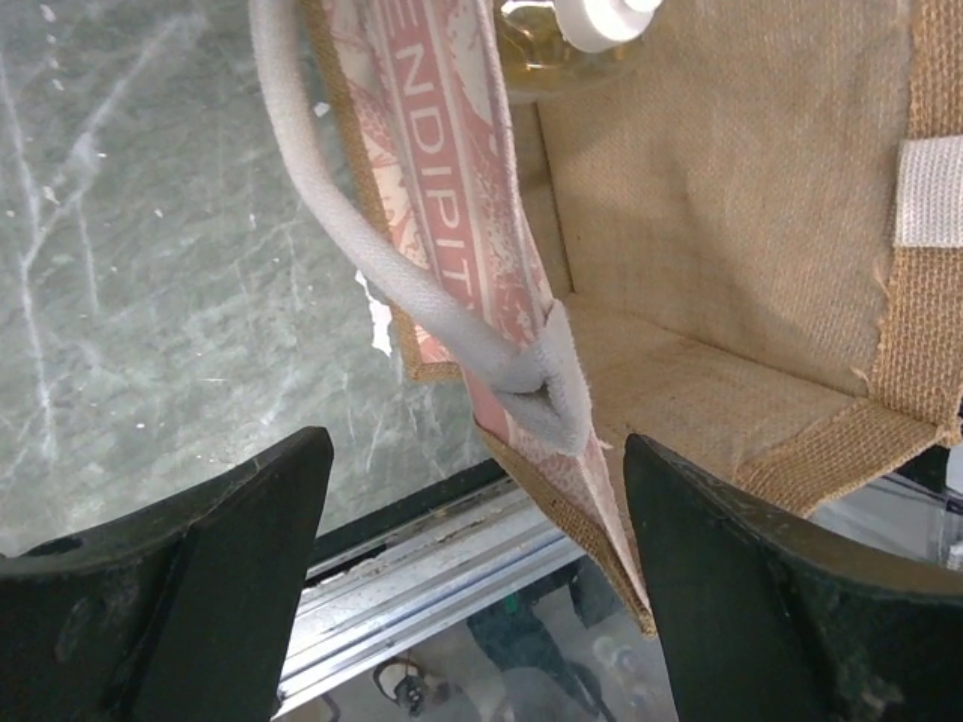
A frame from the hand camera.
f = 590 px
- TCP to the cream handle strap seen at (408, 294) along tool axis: 5.8 cm
